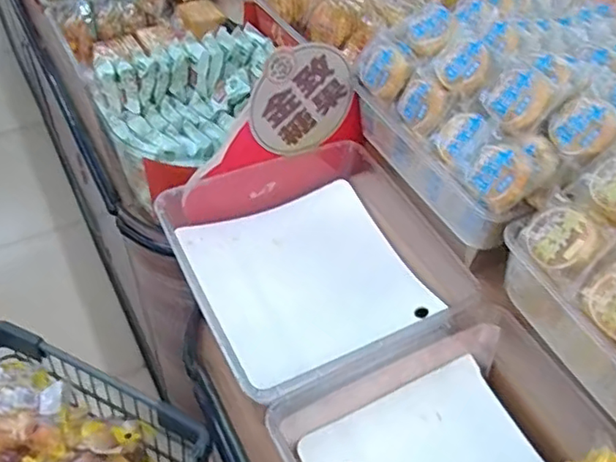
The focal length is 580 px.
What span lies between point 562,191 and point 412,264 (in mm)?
231

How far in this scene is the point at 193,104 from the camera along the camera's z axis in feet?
3.054

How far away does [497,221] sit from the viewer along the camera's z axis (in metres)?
0.627

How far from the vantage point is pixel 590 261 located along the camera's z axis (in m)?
0.537

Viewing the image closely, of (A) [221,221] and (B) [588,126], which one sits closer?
(B) [588,126]

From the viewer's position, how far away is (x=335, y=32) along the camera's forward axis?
0.897 m

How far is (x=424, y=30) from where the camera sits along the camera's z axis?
72.4 centimetres

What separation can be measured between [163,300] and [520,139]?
0.705 m

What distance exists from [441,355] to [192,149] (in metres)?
0.443

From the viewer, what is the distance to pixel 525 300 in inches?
24.41

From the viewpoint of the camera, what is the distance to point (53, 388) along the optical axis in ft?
2.407

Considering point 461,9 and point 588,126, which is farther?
point 461,9

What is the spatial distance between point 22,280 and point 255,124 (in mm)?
1346

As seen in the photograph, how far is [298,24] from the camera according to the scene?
942 mm

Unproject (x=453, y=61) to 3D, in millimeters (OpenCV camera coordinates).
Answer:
(167, -195, 664)

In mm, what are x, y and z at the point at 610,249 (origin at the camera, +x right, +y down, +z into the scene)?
(278, 17, 533)

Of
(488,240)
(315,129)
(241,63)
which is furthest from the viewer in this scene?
(241,63)

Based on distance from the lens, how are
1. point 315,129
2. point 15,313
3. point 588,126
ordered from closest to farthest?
point 588,126 < point 315,129 < point 15,313

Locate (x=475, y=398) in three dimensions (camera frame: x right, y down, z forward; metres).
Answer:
(0.191, 0.191, 0.658)

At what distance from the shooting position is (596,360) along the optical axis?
1.809 ft

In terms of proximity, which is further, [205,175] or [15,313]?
[15,313]

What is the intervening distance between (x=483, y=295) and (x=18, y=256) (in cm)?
157.6

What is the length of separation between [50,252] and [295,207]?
1239 mm
